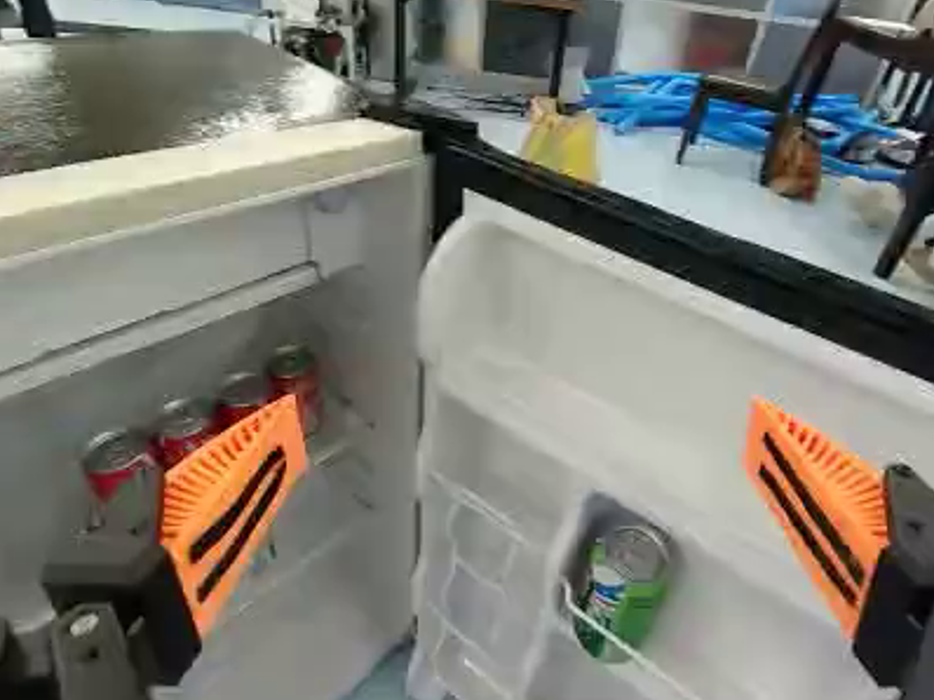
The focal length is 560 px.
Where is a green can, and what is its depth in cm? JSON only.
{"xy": [630, 555], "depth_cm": 42.7}
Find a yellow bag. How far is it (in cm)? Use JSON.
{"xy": [562, 139], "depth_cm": 227.8}
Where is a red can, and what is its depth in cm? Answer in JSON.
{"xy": [118, 452], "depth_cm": 50.5}
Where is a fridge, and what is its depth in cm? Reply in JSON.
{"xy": [545, 355], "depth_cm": 44.8}
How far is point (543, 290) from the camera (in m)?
0.427
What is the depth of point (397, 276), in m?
0.530
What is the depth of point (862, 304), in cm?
29.6
